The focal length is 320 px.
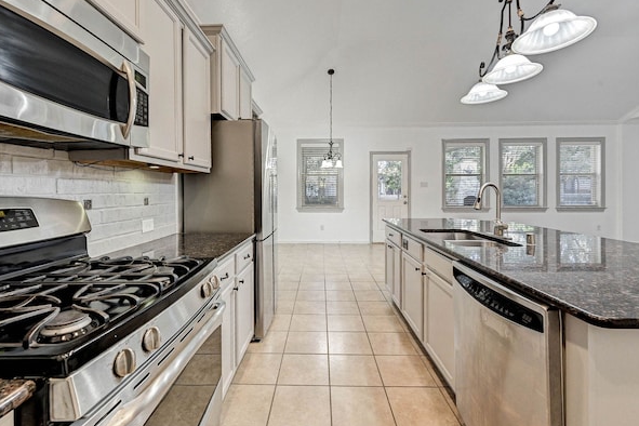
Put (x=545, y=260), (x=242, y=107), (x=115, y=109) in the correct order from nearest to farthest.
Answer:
(x=115, y=109), (x=545, y=260), (x=242, y=107)

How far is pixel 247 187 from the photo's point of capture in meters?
2.48

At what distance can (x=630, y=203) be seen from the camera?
718 centimetres

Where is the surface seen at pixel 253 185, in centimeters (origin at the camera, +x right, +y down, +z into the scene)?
(-51, -22, 249)

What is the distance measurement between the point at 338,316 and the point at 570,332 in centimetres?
236

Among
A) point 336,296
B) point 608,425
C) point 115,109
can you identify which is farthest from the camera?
point 336,296

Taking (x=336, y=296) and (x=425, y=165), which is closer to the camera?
(x=336, y=296)

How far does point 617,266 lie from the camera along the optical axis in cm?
133

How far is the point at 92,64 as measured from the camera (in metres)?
1.12

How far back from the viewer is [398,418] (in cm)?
173

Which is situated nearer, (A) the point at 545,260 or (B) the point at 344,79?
(A) the point at 545,260

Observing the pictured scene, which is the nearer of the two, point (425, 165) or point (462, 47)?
point (462, 47)

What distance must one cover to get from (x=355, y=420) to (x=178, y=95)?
2.07 m

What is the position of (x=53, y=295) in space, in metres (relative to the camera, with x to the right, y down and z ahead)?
(-0.77, 0.24, 0.92)

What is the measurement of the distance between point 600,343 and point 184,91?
2.20m

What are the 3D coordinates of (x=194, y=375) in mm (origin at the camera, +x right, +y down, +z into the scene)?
(-445, 576, 1140)

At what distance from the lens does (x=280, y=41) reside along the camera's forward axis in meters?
4.05

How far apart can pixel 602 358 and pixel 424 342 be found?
1.44 meters

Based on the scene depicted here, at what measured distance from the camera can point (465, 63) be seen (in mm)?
5340

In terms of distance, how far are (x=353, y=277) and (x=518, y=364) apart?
354 centimetres

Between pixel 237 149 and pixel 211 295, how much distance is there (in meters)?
1.41

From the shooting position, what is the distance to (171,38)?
1.81 metres

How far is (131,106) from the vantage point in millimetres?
1267
